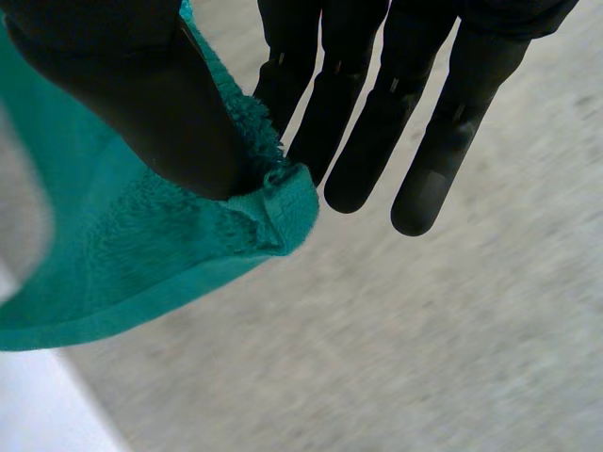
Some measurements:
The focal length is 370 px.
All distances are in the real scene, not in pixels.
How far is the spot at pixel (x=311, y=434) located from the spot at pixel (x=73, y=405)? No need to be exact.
Approximately 13in.
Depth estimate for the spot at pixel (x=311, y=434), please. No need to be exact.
Approximately 21in.
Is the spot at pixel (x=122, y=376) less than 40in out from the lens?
Yes.
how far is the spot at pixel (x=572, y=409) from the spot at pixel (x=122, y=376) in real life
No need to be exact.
Approximately 26in.
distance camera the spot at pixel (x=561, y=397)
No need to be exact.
Approximately 22in.
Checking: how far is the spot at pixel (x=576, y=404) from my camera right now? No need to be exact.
Approximately 22in.
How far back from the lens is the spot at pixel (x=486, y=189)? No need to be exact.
Approximately 21in.
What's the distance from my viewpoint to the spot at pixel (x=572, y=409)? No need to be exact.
Approximately 22in.
